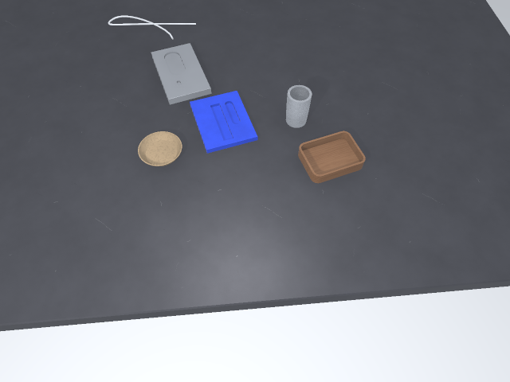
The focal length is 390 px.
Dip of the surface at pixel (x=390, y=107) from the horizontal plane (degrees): 0
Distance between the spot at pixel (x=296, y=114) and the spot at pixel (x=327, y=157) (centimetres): 9.1
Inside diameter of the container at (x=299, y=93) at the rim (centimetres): 3.3
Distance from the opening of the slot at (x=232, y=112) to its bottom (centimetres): 0.5
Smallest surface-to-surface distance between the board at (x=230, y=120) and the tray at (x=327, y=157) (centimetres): 7.5
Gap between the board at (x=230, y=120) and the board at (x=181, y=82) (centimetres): 1.5
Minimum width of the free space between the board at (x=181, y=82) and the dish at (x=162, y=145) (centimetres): 7.8
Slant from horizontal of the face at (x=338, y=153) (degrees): 0
